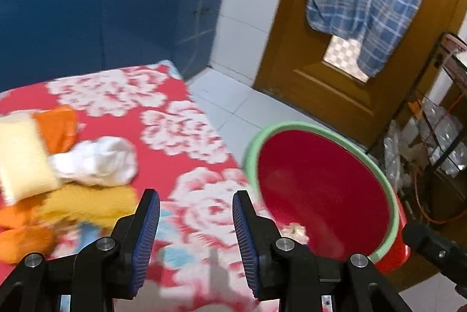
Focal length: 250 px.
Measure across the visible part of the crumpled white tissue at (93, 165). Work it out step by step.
Physical size ≈ 4.1 cm
Endpoints: (91, 140), (96, 185)
Size in pixels = sqrt((96 - 91)^2 + (185 - 140)^2) = 45 px
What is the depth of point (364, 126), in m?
1.126
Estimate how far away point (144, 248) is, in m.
0.085
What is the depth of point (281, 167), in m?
0.425
